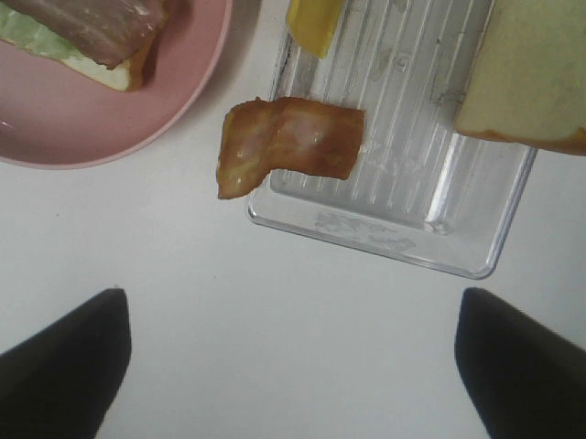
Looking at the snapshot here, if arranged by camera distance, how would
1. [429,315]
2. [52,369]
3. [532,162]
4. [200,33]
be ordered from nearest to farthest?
1. [52,369]
2. [200,33]
3. [532,162]
4. [429,315]

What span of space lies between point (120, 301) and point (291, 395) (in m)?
0.235

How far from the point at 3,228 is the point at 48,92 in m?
0.095

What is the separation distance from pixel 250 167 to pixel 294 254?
0.330ft

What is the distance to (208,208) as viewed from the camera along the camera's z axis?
0.291 m

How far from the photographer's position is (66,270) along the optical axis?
0.303m

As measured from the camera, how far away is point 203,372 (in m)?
0.317

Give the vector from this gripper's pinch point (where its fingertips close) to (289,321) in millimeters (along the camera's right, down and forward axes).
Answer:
(-3, 48, 186)

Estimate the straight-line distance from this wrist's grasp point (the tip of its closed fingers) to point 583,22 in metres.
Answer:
0.159

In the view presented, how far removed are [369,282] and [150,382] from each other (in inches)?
6.57

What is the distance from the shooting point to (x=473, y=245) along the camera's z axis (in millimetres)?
291

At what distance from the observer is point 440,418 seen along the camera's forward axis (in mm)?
320

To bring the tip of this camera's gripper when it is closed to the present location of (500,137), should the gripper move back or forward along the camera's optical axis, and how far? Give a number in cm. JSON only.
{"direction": "forward", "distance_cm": 10.0}

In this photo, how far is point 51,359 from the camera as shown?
8.4 cm

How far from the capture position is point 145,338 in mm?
313

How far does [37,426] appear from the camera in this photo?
0.080 meters

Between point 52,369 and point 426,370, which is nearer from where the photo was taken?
point 52,369

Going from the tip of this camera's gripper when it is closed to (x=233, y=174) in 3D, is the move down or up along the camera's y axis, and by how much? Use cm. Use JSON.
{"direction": "up", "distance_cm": 4.4}

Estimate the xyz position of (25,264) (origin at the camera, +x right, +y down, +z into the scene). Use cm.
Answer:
(-17.5, 4.0, 30.3)

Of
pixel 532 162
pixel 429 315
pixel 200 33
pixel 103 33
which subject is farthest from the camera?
pixel 429 315

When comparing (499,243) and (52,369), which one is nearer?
(52,369)

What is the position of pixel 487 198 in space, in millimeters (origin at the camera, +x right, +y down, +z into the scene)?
(120, -3, 284)

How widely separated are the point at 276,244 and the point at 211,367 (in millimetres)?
99

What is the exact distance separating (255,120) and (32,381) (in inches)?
5.68

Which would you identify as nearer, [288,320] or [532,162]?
[532,162]

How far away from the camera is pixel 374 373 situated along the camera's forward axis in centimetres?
31.4

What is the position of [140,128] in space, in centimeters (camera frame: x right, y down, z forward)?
(-9.0, -4.4, 27.1)
